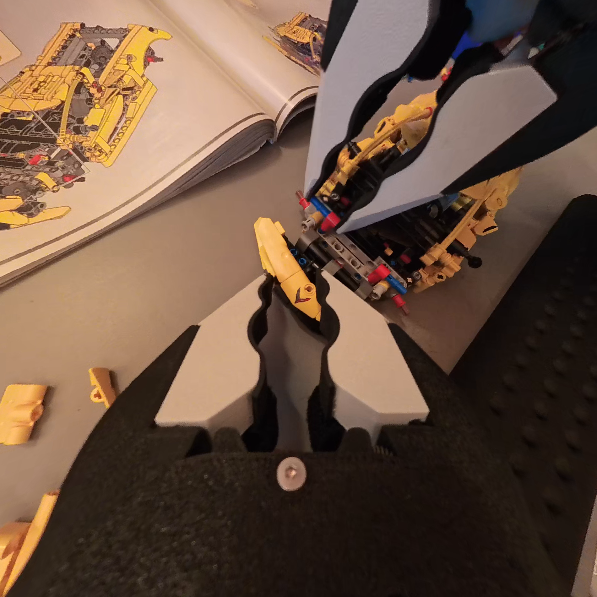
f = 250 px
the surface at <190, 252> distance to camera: 6.5 inches
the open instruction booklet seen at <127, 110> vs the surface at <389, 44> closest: the surface at <389, 44>
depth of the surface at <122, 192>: 6.2 inches
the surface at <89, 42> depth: 6.8 inches
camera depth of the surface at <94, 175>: 6.2 inches
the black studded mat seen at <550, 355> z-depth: 7.5 inches
